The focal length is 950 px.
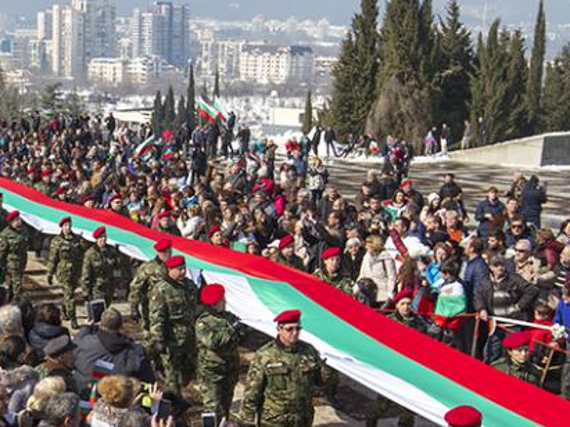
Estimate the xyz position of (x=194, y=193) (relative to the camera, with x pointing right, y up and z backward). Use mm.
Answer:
(-1783, 399, -18723)

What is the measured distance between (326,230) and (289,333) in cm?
699

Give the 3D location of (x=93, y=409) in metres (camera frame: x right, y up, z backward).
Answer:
(-1.18, -1.22, -5.72)

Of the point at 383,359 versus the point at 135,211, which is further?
the point at 135,211

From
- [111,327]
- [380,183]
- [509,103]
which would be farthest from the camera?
[509,103]

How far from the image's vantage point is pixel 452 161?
141ft

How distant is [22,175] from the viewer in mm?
22668

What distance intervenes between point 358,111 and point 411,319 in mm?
43584

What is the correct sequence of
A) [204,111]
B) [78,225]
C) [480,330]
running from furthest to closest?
[204,111]
[78,225]
[480,330]

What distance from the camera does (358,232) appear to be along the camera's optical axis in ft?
46.2

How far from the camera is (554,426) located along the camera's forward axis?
263 inches

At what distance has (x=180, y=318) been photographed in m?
9.30

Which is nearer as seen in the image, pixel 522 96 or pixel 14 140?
pixel 14 140

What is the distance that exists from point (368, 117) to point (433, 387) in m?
44.1

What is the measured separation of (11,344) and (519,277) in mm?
6457

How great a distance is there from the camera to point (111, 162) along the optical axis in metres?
25.4

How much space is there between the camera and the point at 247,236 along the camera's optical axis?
1397 centimetres

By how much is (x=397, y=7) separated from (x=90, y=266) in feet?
135

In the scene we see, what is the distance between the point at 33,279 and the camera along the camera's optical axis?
1609 cm

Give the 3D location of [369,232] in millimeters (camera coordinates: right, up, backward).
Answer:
(1105, -263, -13057)

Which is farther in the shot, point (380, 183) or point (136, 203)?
point (380, 183)

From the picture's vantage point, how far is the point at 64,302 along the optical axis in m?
13.5

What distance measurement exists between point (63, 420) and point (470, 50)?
52.5 meters
